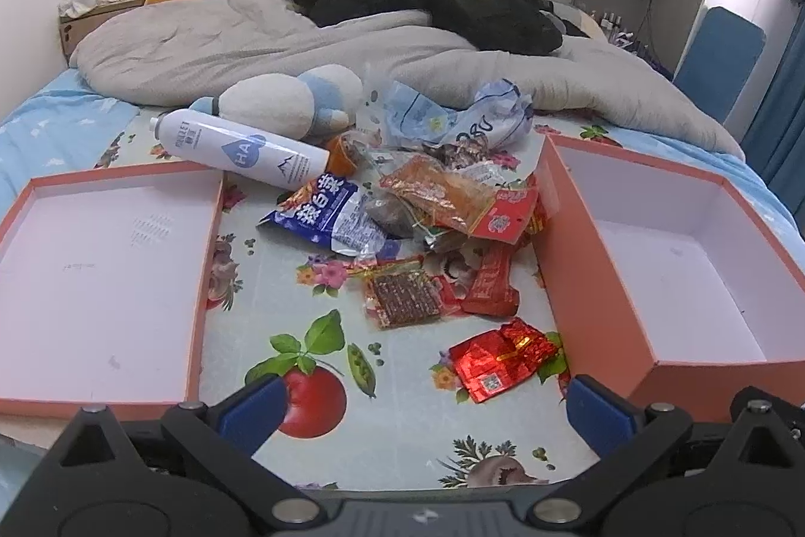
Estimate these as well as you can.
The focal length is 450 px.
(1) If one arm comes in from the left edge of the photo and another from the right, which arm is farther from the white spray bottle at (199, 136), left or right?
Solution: right
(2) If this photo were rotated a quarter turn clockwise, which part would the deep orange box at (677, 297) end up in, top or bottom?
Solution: bottom
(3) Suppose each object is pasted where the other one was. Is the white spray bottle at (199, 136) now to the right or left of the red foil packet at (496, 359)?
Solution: right
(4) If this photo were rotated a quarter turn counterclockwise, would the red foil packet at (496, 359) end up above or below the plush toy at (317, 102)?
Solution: above
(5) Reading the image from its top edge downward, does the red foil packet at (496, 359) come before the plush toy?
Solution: no
